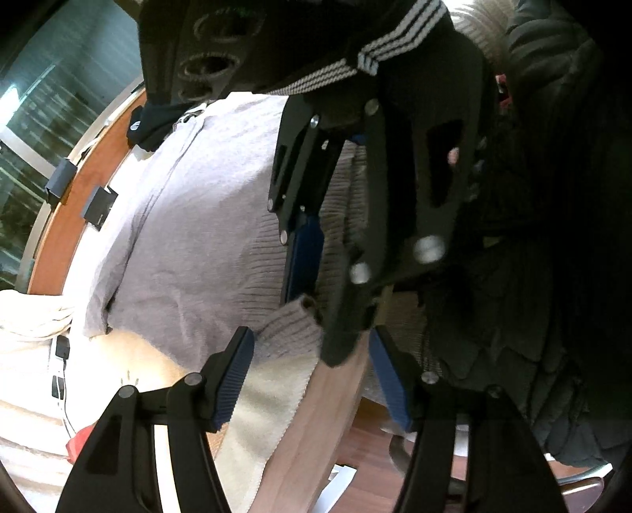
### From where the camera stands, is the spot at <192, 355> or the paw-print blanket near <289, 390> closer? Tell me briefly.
I can't spot any paw-print blanket.

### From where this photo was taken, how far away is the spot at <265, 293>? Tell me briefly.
16.1 centimeters, roughly.

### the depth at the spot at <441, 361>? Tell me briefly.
I'd say 18.7 centimeters.

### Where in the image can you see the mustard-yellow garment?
I don't see any mustard-yellow garment in this image.

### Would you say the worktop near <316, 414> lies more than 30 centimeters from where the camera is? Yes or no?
no

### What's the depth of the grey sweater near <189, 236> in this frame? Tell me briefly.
22.8 centimeters from the camera.

